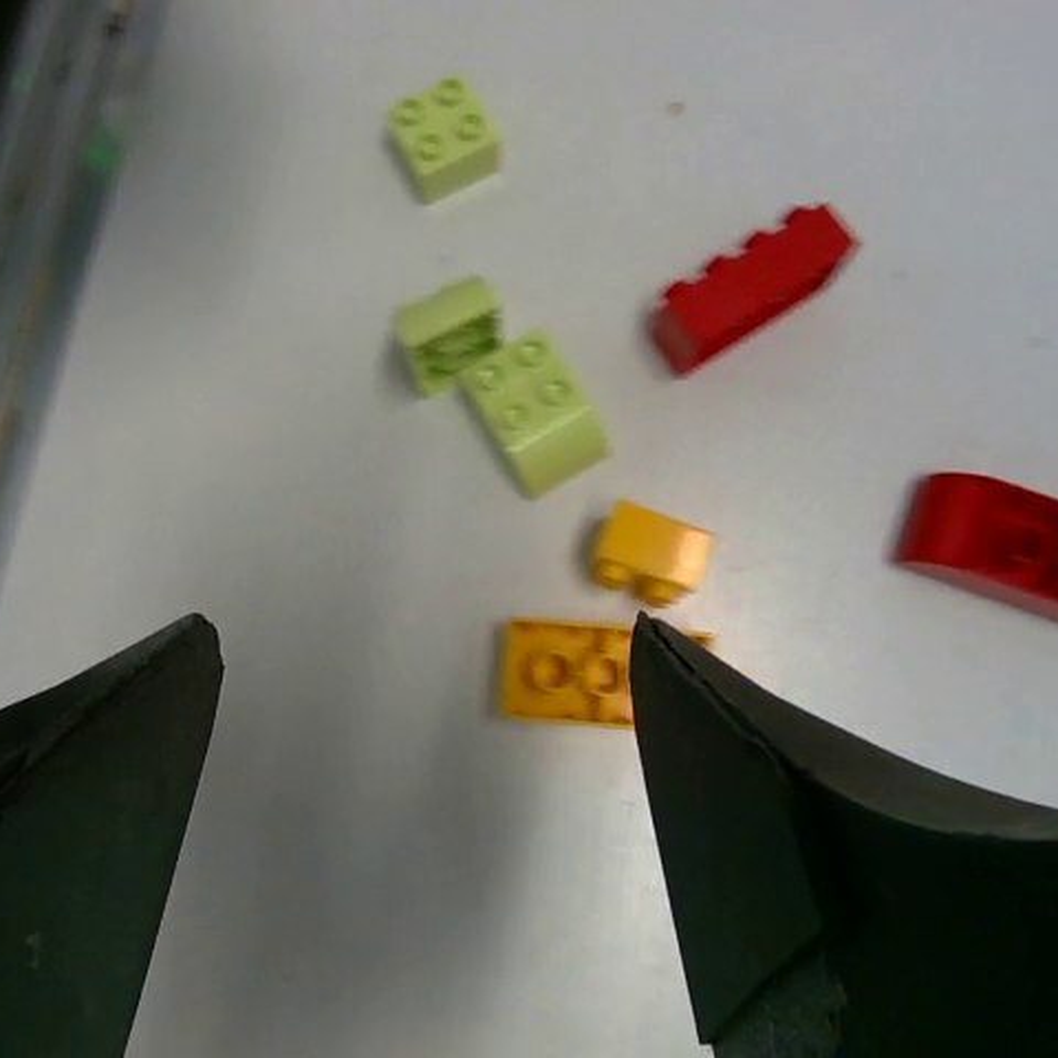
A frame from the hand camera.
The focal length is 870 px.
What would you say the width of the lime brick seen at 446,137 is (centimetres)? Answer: 3.3cm
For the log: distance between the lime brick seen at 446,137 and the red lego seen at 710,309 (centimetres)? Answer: 11.4cm
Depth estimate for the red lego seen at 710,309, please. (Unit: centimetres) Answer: 27.5cm
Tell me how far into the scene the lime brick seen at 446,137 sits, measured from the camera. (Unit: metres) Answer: 0.306m
